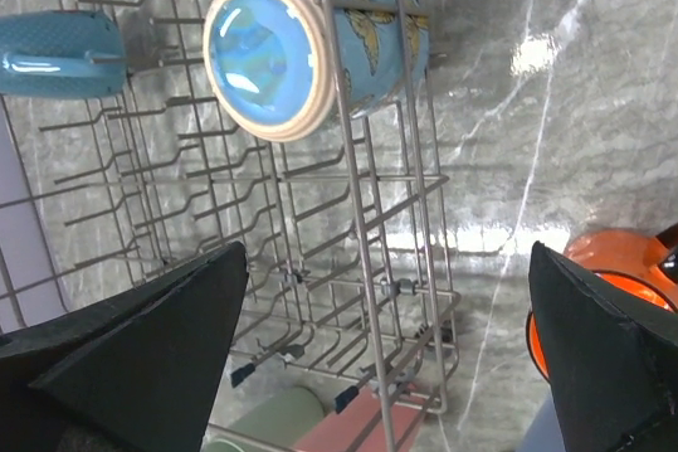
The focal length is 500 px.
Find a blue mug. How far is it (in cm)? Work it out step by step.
Location: (47, 53)
Edge pixels: (58, 11), (58, 98)
Span in the image = 98 - 11 = 87 px
True span ≈ 7.6 cm
Depth = focal length * true span / span in the image = 500 * 7.6 / 87 = 43.7 cm
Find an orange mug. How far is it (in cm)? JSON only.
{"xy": [645, 266], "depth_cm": 26.8}
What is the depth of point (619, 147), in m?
0.33
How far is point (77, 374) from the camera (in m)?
0.07
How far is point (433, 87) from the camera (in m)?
0.38
